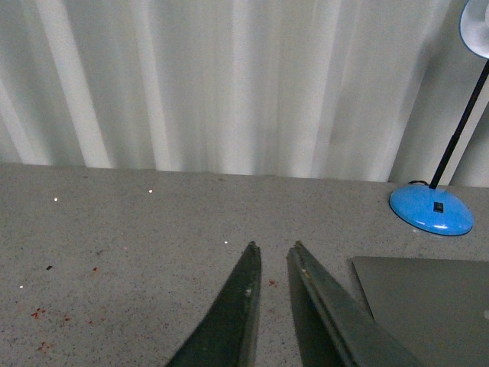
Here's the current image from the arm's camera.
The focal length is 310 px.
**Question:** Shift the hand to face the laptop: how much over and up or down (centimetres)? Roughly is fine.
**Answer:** 22 centimeters right, 24 centimeters down

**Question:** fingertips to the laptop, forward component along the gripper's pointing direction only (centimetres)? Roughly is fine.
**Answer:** roughly 18 centimeters

